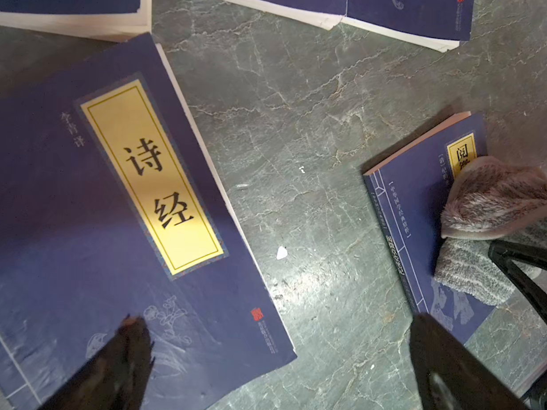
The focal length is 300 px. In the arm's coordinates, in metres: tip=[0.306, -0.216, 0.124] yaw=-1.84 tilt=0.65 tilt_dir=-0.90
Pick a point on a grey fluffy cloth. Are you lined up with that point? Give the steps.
Grey fluffy cloth: at (507, 202)
Going straight down, the gripper lands at: (227, 267)
Gap right in the image ≈ 0.229 m
Gap up in the image ≈ 0.023 m
Image right, in the arm's axes = (cos(yaw), sin(yaw)) = (cos(-1.84), sin(-1.84)) = (-0.266, -0.964)
Image up, in the arm's axes = (-sin(yaw), cos(yaw)) = (0.964, -0.266)
Move = gap right × image right + gap up × image up = 0.229 × (-0.266, -0.964) + 0.023 × (0.964, -0.266) = (-0.039, -0.227) m
Goal = tip + move = (0.306, -0.216) + (-0.039, -0.227) = (0.267, -0.443) m
Distance to move = √((-0.039)² + (-0.227)²) = 0.230 m
Lined up (within 0.02 m)? 0.230 ≥ 0.02, so no
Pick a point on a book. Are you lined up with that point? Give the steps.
Book: at (54, 202)
Going straight down, the gripper lands at: (227, 267)
Gap right in the image ≈ -0.079 m
Gap up in the image ≈ 0.034 m
Image right, in the arm's axes = (cos(yaw), sin(yaw)) = (cos(-1.84), sin(-1.84)) = (-0.266, -0.964)
Image up, in the arm's axes = (-sin(yaw), cos(yaw)) = (0.964, -0.266)
Move = gap right × image right + gap up × image up = -0.079 × (-0.266, -0.964) + 0.034 × (0.964, -0.266) = (0.054, 0.067) m
Goal = tip + move = (0.306, -0.216) + (0.054, 0.067) = (0.360, -0.149) m
Distance to move = √(0.054² + 0.067²) = 0.086 m
Lined up (within 0.02 m)? 0.086 ≥ 0.02, so no
